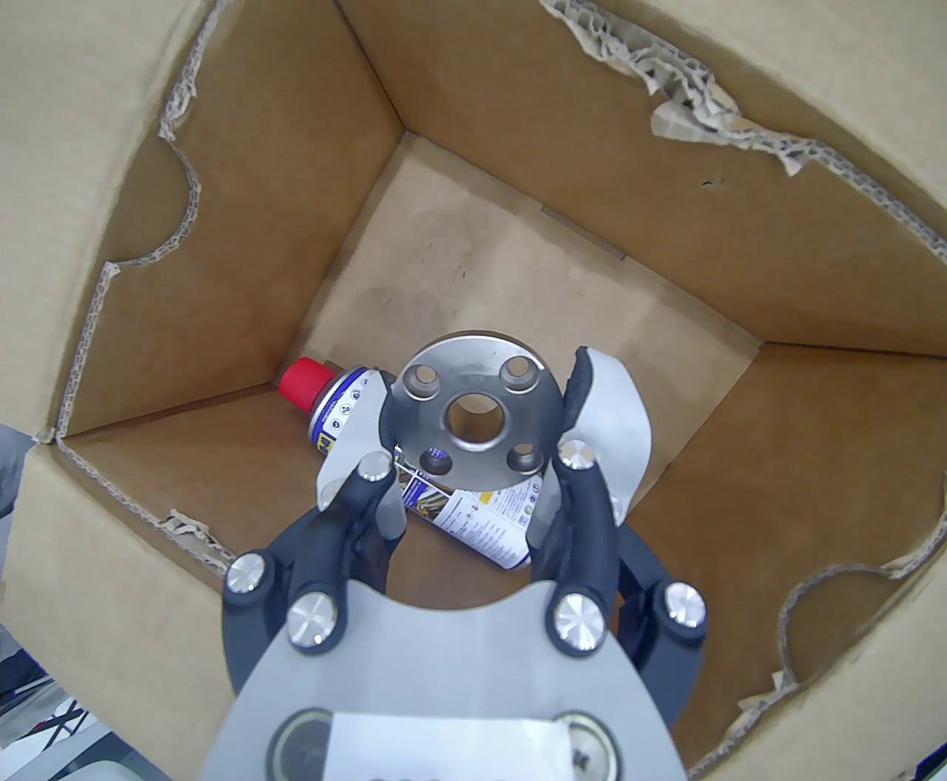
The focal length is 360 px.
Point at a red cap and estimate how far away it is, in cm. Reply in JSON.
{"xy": [303, 377], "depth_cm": 23.1}
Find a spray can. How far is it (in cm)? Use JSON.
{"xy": [451, 504], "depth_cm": 20.9}
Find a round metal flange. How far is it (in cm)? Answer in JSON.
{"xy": [471, 421], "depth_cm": 12.5}
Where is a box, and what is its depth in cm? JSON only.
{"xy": [666, 244], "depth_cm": 18.7}
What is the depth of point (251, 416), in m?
0.230
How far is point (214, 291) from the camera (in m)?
0.178
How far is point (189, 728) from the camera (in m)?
0.140
